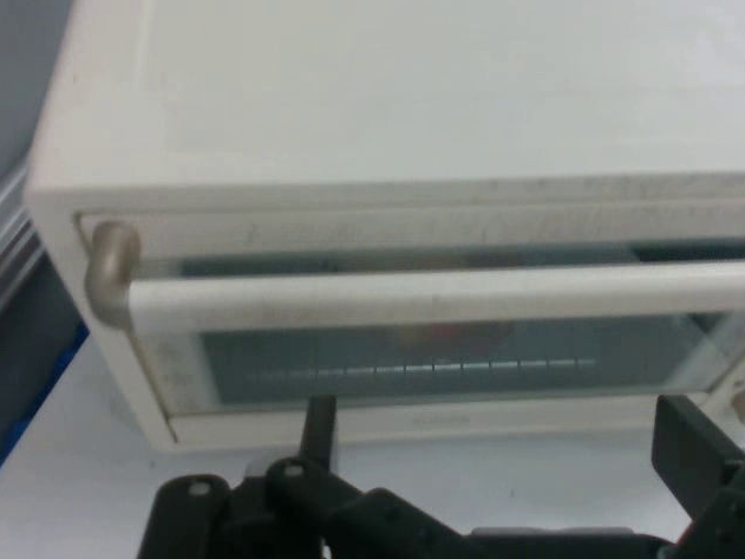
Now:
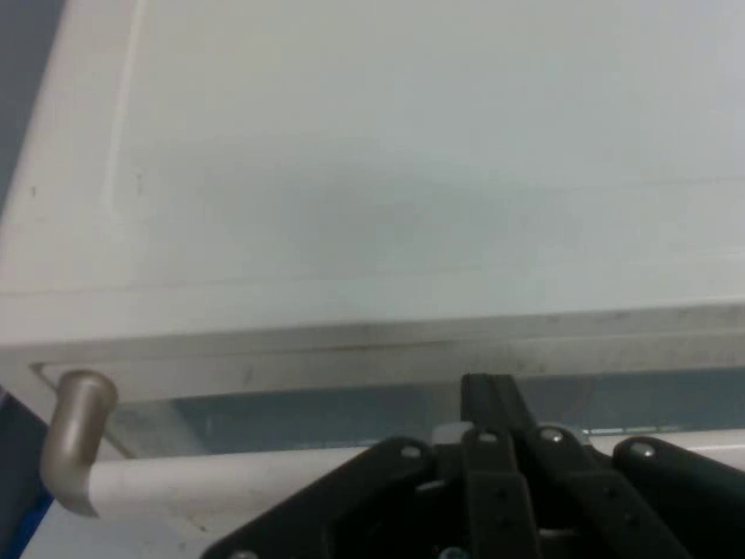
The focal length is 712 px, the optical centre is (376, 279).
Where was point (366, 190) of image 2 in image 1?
[348, 93]
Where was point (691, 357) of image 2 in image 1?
[595, 228]
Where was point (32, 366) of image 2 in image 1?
[74, 216]
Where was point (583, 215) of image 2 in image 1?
[517, 116]
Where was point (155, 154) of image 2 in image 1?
[173, 59]
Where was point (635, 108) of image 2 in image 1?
[557, 44]
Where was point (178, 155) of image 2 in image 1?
[193, 61]
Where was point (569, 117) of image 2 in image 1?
[507, 49]
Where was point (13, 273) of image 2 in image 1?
[59, 139]
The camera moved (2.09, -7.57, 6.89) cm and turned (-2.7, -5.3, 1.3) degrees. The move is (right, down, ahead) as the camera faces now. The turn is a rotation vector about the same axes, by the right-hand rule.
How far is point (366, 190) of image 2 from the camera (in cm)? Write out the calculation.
Same point in image 1: (348, 93)
Lens distortion: small
Corrected for the turn = (348, 93) rotated by (2.7, 5.3, -1.3) degrees = (409, 57)
Shift in y = 57 - 190 = -133 px
Pixels from centre = 57 - 279 = -222 px
Depth = (focal length × move down - pixels from centre × move ahead) / shift = (712 × (-7.57) - (-222) × 6.89) / (-133) = (-5389.84 - (-1529.58)) / (-133) = -3860.26 / (-133) = 29.0 cm
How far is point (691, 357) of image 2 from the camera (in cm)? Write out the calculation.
Same point in image 1: (595, 228)
Lens distortion: small
Corrected for the turn = (595, 228) rotated by (2.7, 5.3, -1.3) degrees = (669, 186)
Shift in y = 186 - 357 = -171 px
Pixels from centre = 186 - 279 = -93 px
Depth = (focal length × move down - pixels from centre × move ahead) / shift = (712 × (-7.57) - (-93) × 6.89) / (-171) = (-5389.84 - (-640.77)) / (-171) = -4749.07 / (-171) = 27.8 cm
